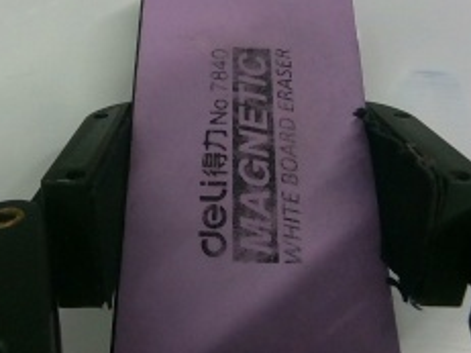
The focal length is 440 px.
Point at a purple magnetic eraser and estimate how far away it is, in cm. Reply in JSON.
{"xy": [253, 274], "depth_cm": 7.5}
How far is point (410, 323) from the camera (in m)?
0.102
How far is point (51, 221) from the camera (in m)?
0.068
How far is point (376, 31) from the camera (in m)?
0.135
